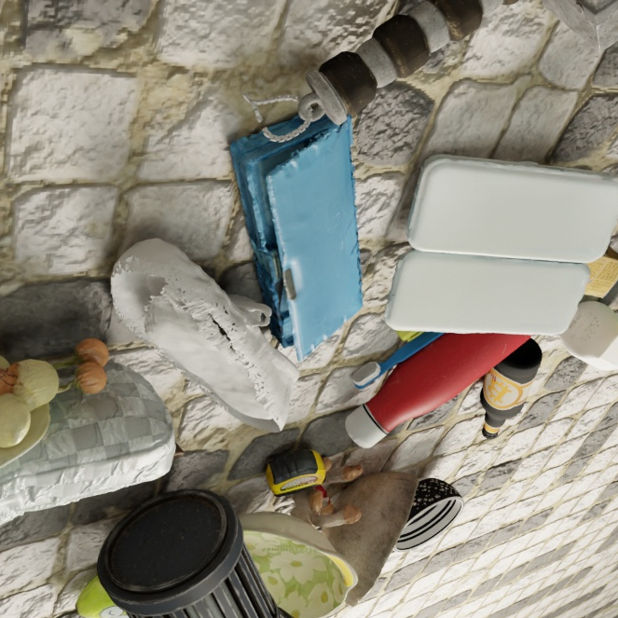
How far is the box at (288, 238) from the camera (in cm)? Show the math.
Opposite edges: (254, 133), (304, 358)
Physical size across the view: about 18.8 cm
Apparent size = sqrt((304 - 254)^2 + (358 - 133)^2) = 230 px
Focal length: about 860 px
Distance = focal length * physical size / apparent size = 860 * 18.8 / 230 = 70.3 cm
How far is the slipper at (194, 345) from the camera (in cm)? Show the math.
Opposite edges: (120, 255), (292, 397)
Physical size across the view: about 18.1 cm
Apparent size = sqrt((292 - 120)^2 + (397 - 255)^2) = 223 px
Distance = focal length * physical size / apparent size = 860 * 18.1 / 223 = 69.8 cm
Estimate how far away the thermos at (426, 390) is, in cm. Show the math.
Opposite edges: (357, 446), (519, 335)
Physical size across the view: about 21.5 cm
Apparent size = sqrt((519 - 357)^2 + (446 - 335)^2) = 196 px
Distance = focal length * physical size / apparent size = 860 * 21.5 / 196 = 94.3 cm
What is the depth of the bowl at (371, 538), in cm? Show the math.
Opposite edges: (408, 473), (347, 604)
Physical size across the view: about 18.3 cm
Apparent size = sqrt((408 - 347)^2 + (604 - 473)^2) = 145 px
Distance = focal length * physical size / apparent size = 860 * 18.3 / 145 = 108.5 cm
